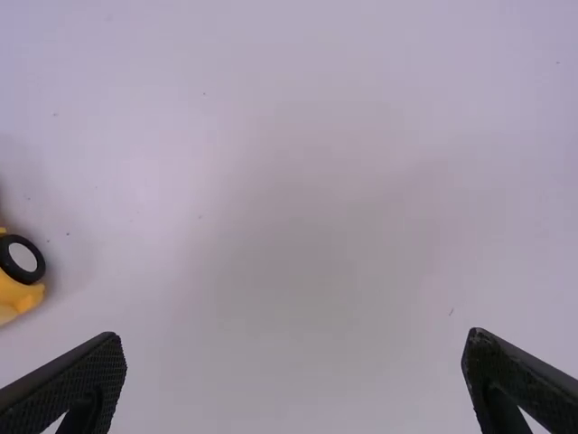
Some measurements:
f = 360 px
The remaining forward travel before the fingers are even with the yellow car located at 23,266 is 7.2 cm.
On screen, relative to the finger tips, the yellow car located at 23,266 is higher.
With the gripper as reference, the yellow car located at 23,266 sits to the left.
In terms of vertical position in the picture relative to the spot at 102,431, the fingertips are further up.
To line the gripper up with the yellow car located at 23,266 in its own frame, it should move 13.0 cm left and 2.1 cm down.
